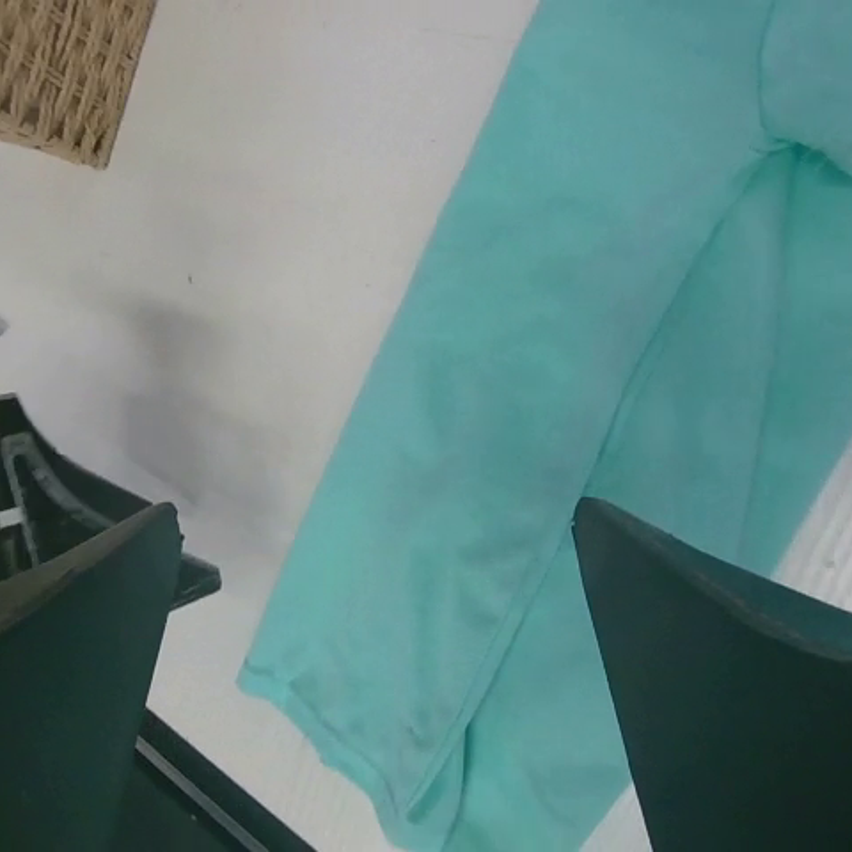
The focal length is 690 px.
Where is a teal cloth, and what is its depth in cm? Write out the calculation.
Pixel: (686, 261)
Edges: (406, 302), (817, 490)
Span in pixels = √((817 − 406)² + (490 − 302)²) = 452 px
Actual span ≈ 21.6 cm
Distance from the camera = focal length × actual span ÷ span in pixels = 690 × 21.6 ÷ 452 = 33.0 cm
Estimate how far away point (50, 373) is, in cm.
51.7
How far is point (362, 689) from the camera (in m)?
0.379
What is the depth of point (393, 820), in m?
0.360
